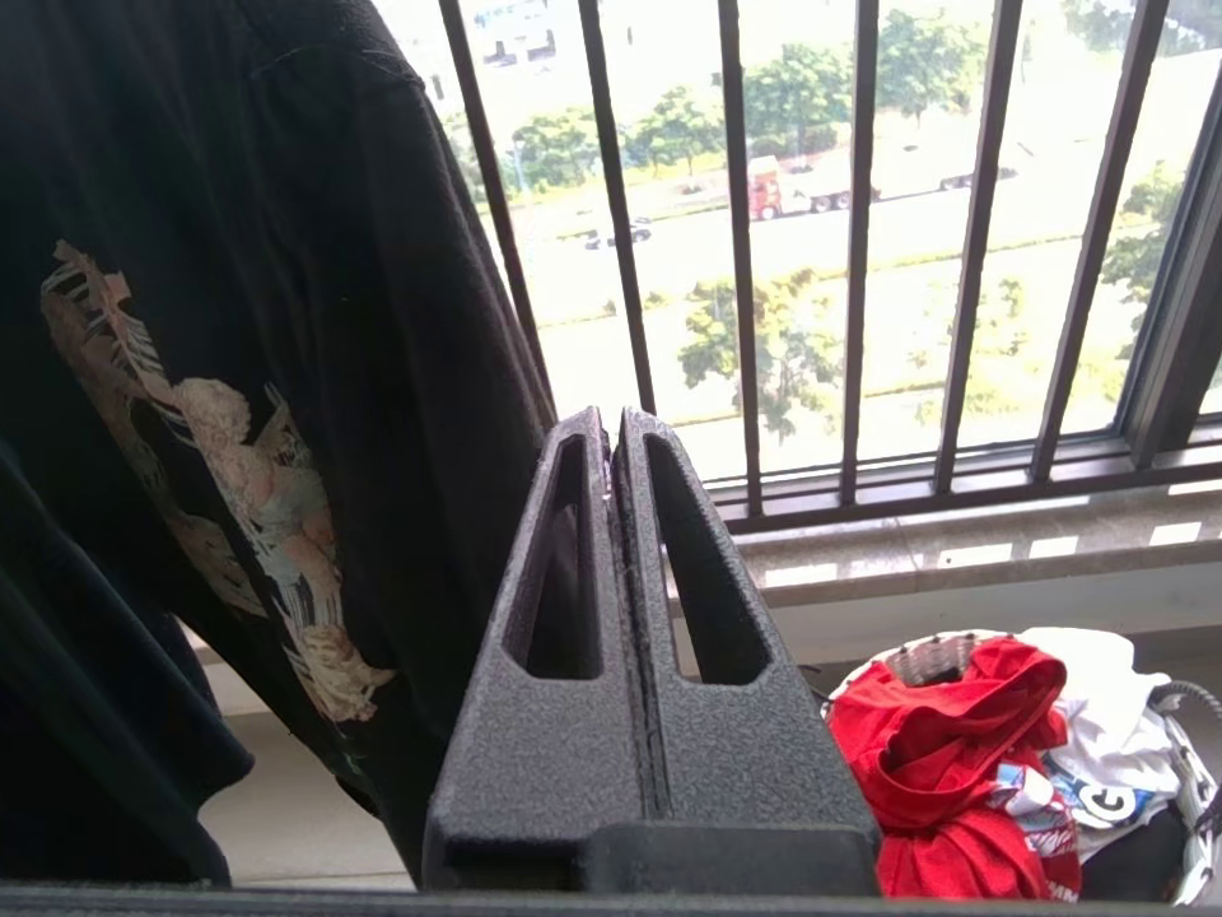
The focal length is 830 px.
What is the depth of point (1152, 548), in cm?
106.8
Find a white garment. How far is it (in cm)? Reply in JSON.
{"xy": [1114, 778], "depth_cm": 81.2}
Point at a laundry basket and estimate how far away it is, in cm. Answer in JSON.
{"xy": [933, 653], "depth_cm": 96.3}
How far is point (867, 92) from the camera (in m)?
0.819
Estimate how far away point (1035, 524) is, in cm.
112.8
